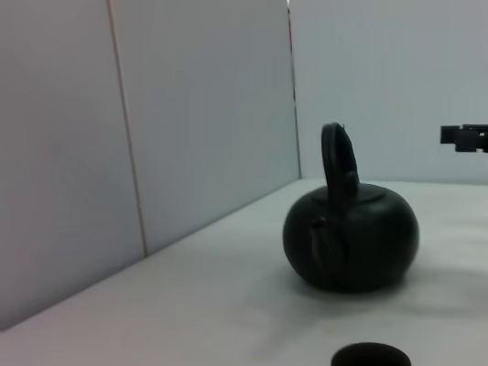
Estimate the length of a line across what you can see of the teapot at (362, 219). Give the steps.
Physical size ~ 11.7 cm
Opposite edges: (303, 195), (417, 242)
Apparent size = sqrt((417 - 303)**2 + (242 - 195)**2) = 123 px
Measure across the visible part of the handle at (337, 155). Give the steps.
Physical size ~ 7.8 cm
Opposite edges: (333, 122), (345, 205)
Apparent size = sqrt((345 - 333)**2 + (205 - 122)**2) = 84 px
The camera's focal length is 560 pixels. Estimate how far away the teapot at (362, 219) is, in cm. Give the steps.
Depth = focal length * physical size / apparent size = 560 * 11.7 / 123 = 53.3 cm
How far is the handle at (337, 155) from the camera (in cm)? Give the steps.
Depth = focal length * physical size / apparent size = 560 * 7.8 / 84 = 52.0 cm
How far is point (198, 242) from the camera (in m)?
0.71
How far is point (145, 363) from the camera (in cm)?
43.6
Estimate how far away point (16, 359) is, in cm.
46.0
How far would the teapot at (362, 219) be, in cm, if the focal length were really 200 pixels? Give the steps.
Depth = focal length * physical size / apparent size = 200 * 11.7 / 123 = 19.0 cm
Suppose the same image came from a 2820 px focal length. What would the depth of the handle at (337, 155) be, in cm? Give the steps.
Depth = focal length * physical size / apparent size = 2820 * 7.8 / 84 = 261.9 cm
